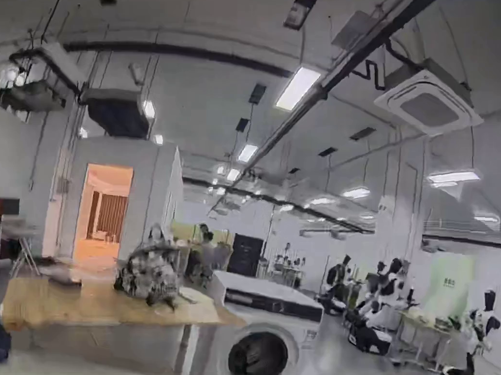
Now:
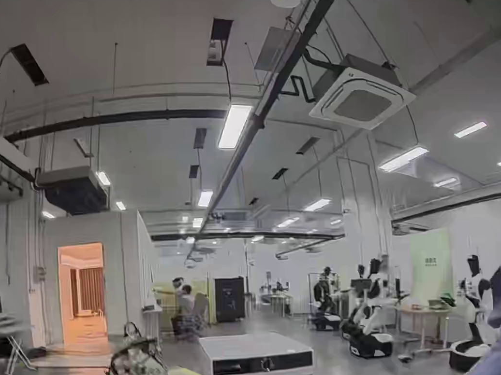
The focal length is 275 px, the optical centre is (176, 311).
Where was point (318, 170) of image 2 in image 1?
[367, 160]
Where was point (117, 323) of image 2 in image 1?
[130, 248]
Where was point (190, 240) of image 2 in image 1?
[220, 191]
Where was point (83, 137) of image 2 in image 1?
[139, 64]
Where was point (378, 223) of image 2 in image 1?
[410, 230]
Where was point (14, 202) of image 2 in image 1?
[54, 112]
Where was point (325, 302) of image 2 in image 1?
[336, 287]
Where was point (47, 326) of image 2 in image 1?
[59, 238]
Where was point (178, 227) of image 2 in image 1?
[211, 176]
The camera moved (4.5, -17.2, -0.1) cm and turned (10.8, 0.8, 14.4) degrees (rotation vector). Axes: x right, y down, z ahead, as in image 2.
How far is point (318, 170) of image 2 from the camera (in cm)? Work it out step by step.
Match in image 1: (367, 160)
Lens distortion: too large to triangulate
Depth by eye ≈ 642.2 cm
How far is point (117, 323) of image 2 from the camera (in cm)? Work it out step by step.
Match in image 1: (130, 248)
Lens distortion: small
Without the rotation = (130, 248) rotated by (-10.8, -0.8, -14.4) degrees = (119, 314)
Parallax in y = 314 − 323 = -9 px, too small to triangulate
Depth by eye ≈ 628.6 cm
